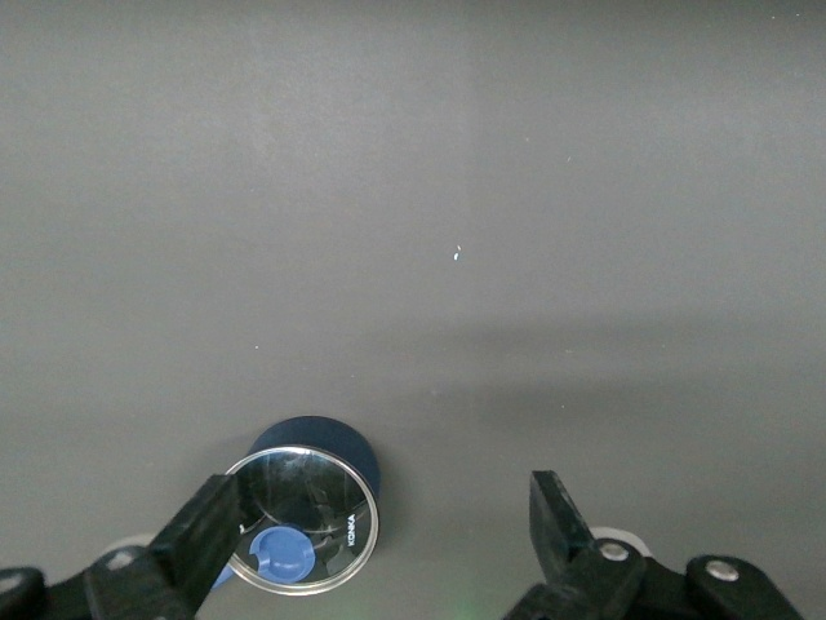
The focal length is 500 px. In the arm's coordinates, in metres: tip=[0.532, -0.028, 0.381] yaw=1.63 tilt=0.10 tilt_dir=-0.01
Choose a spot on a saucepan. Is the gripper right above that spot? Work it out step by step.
Saucepan: pixel (306, 510)
Spot straight below the gripper: (409, 307)
Gap right in the picture ≈ -0.107 m
Gap up in the picture ≈ -0.194 m
Picture right, in the arm's axes = (cos(yaw), sin(yaw)) = (cos(1.63), sin(1.63)) = (-0.059, 0.998)
Picture up, in the arm's axes = (-sin(yaw), cos(yaw)) = (-0.998, -0.059)
Move = gap right × picture right + gap up × picture up = -0.107 × (-0.059, 0.998) + (-0.194) × (-0.998, -0.059) = (0.200, -0.095) m
Goal = tip + move = (0.532, -0.028) + (0.200, -0.095) = (0.732, -0.123) m
Distance to move = √(0.200² + (-0.095)²) = 0.221 m
Lined up (within 0.02 m)? 0.221 ≥ 0.02, so no
